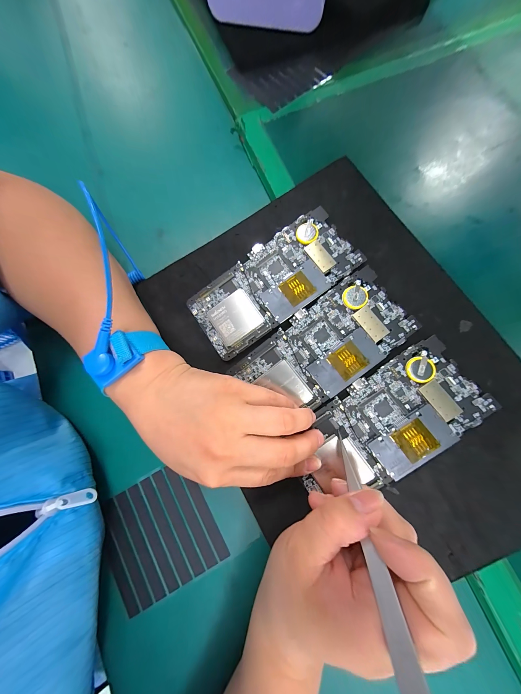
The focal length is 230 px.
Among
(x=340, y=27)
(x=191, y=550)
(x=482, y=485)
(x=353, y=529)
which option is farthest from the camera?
(x=340, y=27)

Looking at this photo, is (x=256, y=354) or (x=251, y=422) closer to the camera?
(x=251, y=422)

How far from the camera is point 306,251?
212mm

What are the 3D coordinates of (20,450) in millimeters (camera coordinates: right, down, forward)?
(-177, 77, 171)

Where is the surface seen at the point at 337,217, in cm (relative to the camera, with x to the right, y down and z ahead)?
(7.1, -12.1, 21.6)

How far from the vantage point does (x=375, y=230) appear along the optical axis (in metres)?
0.209

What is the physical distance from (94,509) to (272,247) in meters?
0.263

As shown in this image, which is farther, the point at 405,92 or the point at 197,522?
the point at 405,92

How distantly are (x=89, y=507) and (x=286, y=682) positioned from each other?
0.167 m

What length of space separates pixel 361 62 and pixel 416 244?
24.2 centimetres

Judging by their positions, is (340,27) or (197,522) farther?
(340,27)

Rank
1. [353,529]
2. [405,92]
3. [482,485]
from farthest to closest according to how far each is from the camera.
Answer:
[405,92]
[482,485]
[353,529]

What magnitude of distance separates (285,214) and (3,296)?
250 mm

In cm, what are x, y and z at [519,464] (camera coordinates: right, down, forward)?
(18.9, 8.6, 16.9)

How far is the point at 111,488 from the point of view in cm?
21.0

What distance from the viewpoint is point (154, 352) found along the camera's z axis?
6.84 inches

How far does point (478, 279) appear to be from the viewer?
52.7cm

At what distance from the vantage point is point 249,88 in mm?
262

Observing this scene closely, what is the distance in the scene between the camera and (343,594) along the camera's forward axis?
115 millimetres

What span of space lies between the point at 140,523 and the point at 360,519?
0.191m

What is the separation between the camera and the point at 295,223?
0.712 feet

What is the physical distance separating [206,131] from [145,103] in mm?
139

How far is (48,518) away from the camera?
14.7cm
